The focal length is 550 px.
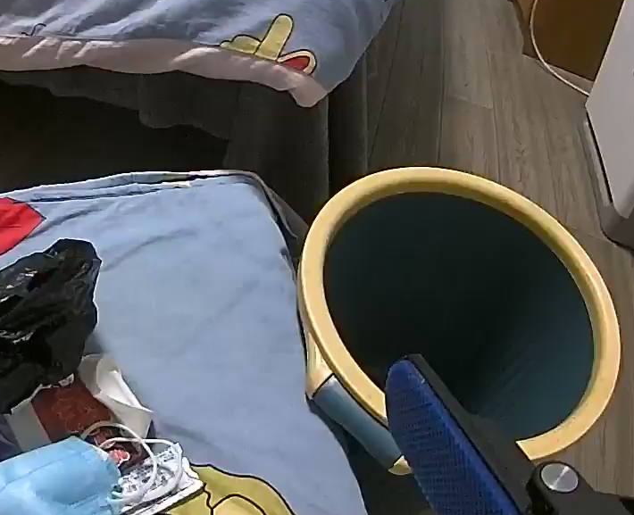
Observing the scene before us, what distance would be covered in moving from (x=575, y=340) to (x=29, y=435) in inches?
16.18

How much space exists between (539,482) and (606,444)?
2.296ft

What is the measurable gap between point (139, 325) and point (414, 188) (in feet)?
0.835

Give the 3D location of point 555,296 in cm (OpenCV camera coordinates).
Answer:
(21.7, 3.7, 45.9)

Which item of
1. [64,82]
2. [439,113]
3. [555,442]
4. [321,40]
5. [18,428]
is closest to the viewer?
[18,428]

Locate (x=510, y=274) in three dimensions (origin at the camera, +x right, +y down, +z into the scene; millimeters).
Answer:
(184, 18, 496)

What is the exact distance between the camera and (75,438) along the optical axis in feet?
0.844

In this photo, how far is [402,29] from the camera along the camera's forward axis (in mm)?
1307

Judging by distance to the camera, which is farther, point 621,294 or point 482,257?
point 621,294

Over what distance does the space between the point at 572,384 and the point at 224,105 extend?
1.501ft

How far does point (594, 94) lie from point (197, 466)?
1.133 m

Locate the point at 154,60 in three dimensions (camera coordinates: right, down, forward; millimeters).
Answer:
(-144, -183, 467)

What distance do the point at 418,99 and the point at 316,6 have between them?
725 mm

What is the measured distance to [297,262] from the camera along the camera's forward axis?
0.394 metres

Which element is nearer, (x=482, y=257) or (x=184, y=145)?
(x=482, y=257)

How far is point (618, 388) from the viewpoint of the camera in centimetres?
69.6

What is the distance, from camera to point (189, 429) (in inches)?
12.29

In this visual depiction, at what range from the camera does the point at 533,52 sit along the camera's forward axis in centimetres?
134.5

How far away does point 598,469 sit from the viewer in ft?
1.991

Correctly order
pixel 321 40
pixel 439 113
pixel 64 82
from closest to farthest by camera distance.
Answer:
pixel 321 40, pixel 64 82, pixel 439 113

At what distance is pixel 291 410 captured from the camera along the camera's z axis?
0.333 metres

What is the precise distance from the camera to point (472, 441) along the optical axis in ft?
0.290

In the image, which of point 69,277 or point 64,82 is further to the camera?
point 64,82
